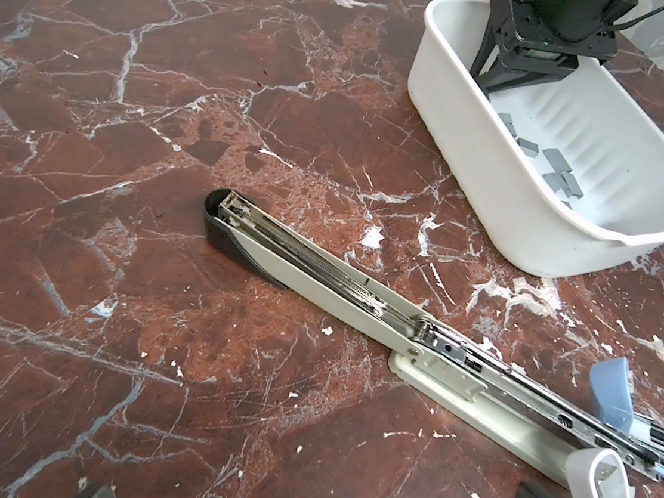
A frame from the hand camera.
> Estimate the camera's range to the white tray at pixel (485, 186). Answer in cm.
The depth is 30.4 cm.
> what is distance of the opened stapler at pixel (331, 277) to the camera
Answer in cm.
Looks like 22.9 cm.
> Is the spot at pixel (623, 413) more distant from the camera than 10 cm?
yes
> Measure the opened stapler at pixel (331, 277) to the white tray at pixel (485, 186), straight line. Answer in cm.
They're about 14.6 cm apart.
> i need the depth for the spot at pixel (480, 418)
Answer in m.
The camera is 0.227 m from the spot at pixel (480, 418).
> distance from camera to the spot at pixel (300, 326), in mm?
I'd estimate 236 mm.
